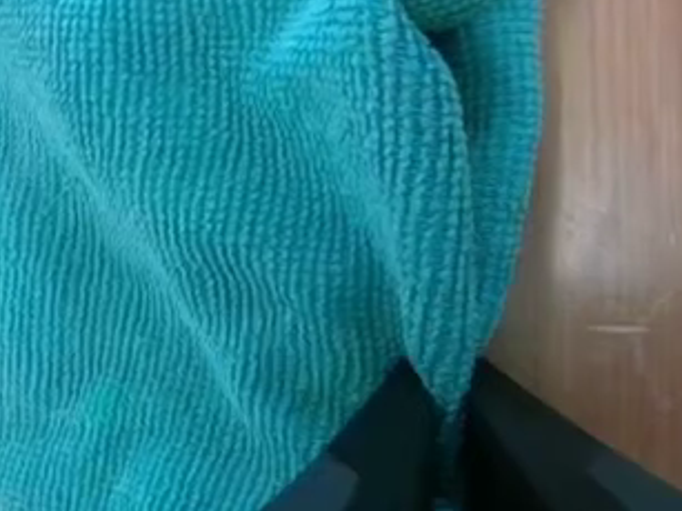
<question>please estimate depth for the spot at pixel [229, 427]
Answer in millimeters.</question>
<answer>About 116 millimetres</answer>
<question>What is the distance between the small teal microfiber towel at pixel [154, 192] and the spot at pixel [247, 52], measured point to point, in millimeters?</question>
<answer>About 26 millimetres</answer>
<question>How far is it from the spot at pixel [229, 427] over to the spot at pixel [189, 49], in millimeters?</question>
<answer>About 59 millimetres</answer>
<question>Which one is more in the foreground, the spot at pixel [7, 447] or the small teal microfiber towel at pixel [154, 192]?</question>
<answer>The small teal microfiber towel at pixel [154, 192]</answer>
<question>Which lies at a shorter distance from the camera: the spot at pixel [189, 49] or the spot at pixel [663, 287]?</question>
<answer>The spot at pixel [663, 287]</answer>
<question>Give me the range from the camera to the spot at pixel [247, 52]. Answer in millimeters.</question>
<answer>About 107 millimetres</answer>
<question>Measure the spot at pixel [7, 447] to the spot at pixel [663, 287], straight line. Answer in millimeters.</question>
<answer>About 119 millimetres</answer>
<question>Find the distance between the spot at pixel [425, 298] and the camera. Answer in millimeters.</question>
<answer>About 93 millimetres</answer>
